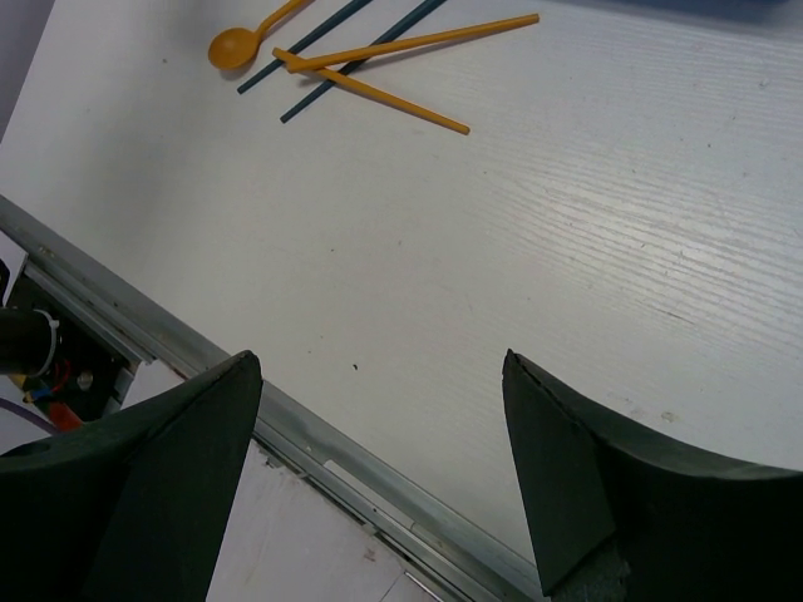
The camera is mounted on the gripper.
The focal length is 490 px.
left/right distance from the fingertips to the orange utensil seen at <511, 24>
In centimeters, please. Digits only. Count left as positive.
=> -7.5
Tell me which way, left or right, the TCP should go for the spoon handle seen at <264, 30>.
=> left
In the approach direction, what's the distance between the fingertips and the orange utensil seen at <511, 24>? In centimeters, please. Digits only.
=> 26.0
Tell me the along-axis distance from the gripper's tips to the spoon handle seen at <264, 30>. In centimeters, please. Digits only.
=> 36.3
